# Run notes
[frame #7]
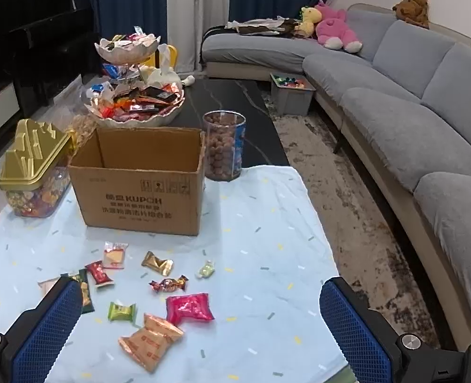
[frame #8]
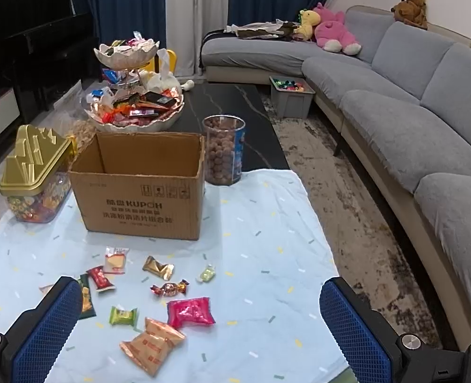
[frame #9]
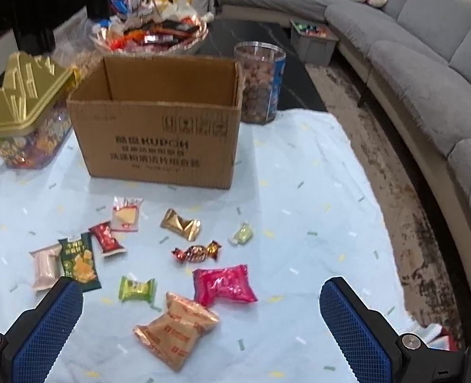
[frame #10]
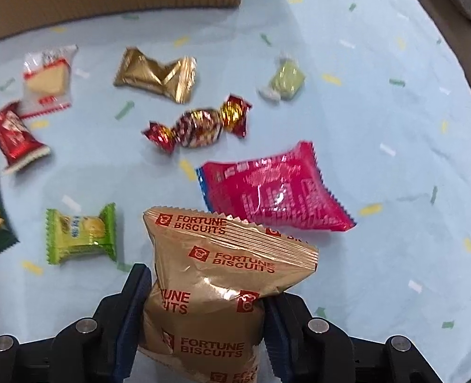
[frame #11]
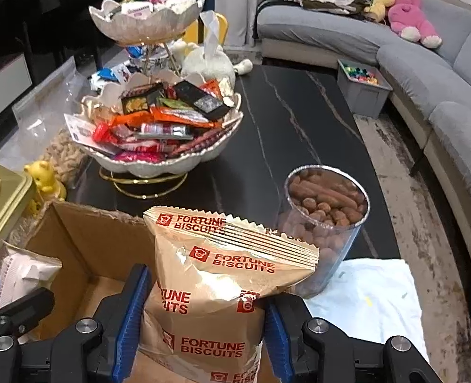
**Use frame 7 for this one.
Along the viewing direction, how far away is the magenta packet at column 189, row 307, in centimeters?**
It's about 40.6 centimeters away.

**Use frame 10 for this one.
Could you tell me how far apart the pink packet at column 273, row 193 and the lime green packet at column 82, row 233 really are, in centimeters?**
Just about 9.9 centimeters.

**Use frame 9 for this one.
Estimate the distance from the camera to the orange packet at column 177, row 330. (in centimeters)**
Roughly 27.7 centimeters.

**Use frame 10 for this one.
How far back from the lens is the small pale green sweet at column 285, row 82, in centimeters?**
Roughly 18.0 centimeters from the viewpoint.

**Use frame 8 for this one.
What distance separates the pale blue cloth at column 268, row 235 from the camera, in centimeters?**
I'd say 57.7 centimeters.

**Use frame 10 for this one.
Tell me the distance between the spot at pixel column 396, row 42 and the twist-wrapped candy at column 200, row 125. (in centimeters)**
They're about 21.4 centimeters apart.

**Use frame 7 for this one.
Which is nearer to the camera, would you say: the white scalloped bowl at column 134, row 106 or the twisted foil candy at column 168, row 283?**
The closer one is the twisted foil candy.

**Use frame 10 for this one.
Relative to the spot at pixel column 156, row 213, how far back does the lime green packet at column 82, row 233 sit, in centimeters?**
It's 2.5 centimeters farther away.

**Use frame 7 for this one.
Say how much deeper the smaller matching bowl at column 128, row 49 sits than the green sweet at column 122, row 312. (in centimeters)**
By about 29.0 centimeters.

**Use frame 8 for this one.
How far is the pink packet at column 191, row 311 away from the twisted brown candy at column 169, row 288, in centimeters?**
Roughly 6.2 centimeters.

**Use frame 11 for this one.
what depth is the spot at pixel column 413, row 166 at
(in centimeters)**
Approximately 123.3 centimeters.

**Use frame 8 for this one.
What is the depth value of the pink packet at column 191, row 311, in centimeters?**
Roughly 40.8 centimeters.

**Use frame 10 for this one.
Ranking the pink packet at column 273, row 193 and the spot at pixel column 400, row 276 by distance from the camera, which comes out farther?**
It would be the spot at pixel column 400, row 276.

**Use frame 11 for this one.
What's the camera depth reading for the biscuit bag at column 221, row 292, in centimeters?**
Its depth is about 8.9 centimeters.

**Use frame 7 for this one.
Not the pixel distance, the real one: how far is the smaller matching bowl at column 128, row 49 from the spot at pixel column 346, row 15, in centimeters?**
approx 255.8 centimeters

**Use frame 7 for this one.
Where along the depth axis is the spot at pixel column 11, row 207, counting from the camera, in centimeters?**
54.4 centimeters from the camera.

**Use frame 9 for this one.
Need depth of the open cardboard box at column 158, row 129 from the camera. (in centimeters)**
The open cardboard box at column 158, row 129 sits about 36.2 centimeters away.

